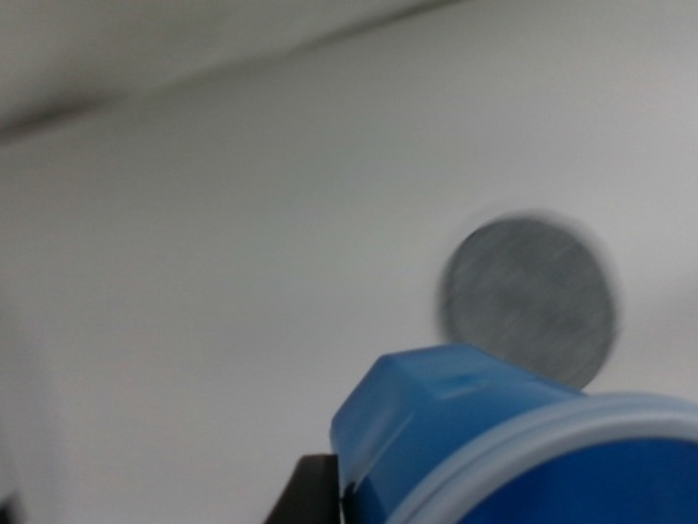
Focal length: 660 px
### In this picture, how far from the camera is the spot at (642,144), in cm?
approx. 33.0 centimeters

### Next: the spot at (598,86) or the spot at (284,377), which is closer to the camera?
the spot at (284,377)

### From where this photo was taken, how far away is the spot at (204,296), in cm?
approx. 29.3 centimeters

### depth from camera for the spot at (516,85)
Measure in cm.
approx. 32.9 centimeters

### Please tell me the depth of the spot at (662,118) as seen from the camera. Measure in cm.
approx. 33.6 centimeters

